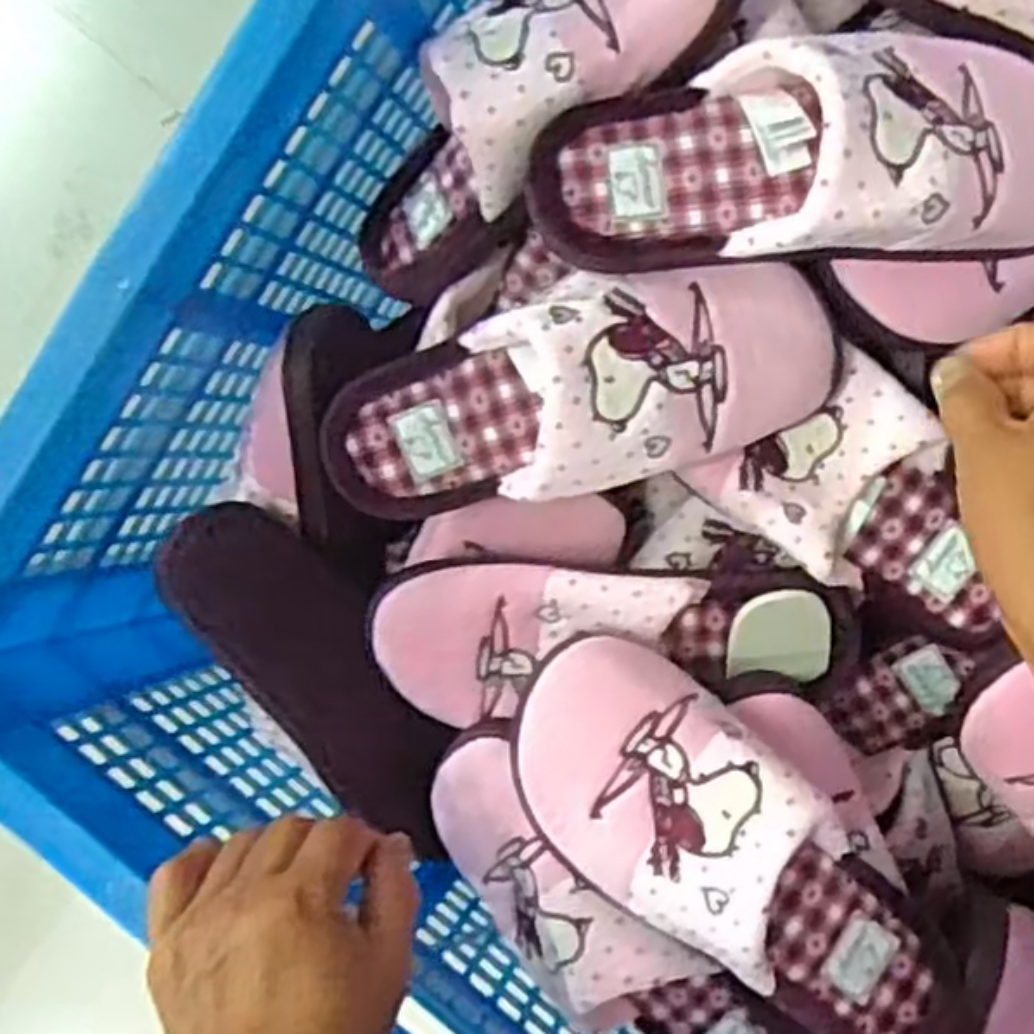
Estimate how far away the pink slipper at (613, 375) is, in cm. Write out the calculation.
Opposite edges: (325, 463), (824, 312)
Actual span parallel to the image plane ≈ 24.3 cm
Span in the image = √((824 − 325)² + (463 − 312)²) = 521 px
Focal length ≈ 1110 px
Depth = focal length × actual span / span in the image = 1110 × 24.3 / 521 = 51.8 cm
